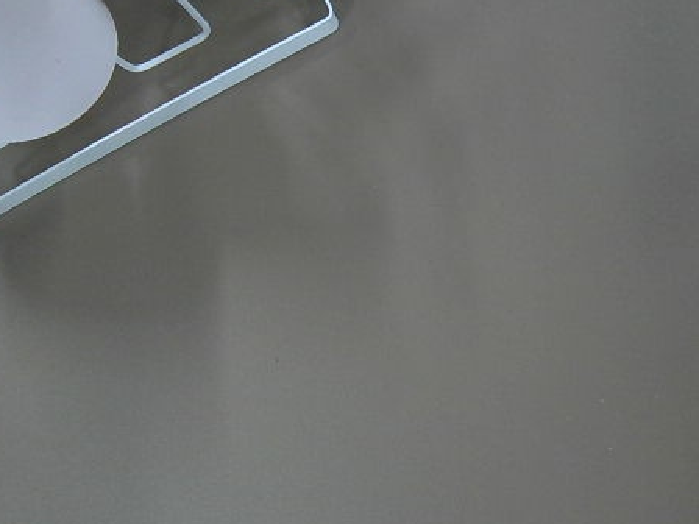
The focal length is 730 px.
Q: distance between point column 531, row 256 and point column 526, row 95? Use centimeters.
They're about 7.7 cm apart.

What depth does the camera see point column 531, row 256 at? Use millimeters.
Roughly 330 mm.

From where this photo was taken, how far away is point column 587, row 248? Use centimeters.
It's roughly 32.5 cm from the lens.

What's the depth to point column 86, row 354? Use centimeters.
36.2 cm from the camera.

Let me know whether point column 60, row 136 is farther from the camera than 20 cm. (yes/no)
Yes.

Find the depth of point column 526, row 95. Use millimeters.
Estimated at 337 mm.

